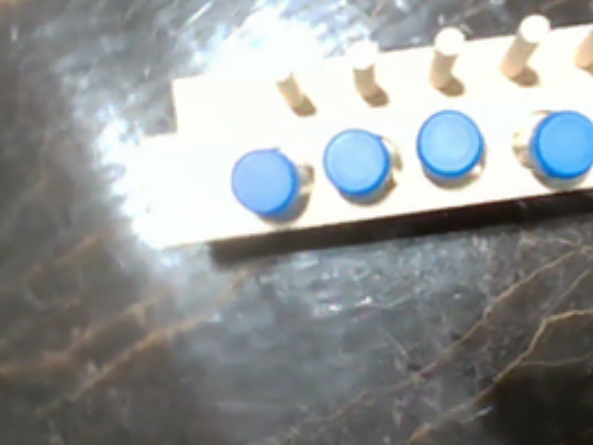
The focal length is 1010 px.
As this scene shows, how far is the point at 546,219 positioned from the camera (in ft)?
1.344

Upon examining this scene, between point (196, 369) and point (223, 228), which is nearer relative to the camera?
point (223, 228)

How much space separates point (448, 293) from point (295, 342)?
66 mm

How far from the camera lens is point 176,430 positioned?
0.420m

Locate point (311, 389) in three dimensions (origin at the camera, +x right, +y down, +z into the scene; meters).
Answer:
(0.006, 0.069, 0.416)

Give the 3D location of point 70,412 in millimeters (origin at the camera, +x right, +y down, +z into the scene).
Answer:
(-92, 78, 423)

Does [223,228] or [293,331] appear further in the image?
[293,331]

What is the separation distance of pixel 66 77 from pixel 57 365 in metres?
0.117

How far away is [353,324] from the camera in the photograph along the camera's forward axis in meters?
0.415

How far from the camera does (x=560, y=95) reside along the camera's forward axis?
0.331 m

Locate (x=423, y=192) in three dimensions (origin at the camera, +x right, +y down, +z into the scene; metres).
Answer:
(0.042, -0.010, 0.332)

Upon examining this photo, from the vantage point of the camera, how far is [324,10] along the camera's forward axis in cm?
41.8

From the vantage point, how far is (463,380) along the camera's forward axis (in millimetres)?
411

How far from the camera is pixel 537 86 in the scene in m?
0.398

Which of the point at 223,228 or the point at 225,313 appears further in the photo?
the point at 225,313

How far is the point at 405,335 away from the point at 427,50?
11.5cm

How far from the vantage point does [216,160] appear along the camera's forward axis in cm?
33.8

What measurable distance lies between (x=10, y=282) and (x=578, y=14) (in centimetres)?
25.5

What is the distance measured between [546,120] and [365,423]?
166mm

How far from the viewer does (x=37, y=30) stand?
426mm

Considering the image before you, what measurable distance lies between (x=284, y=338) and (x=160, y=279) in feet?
0.183
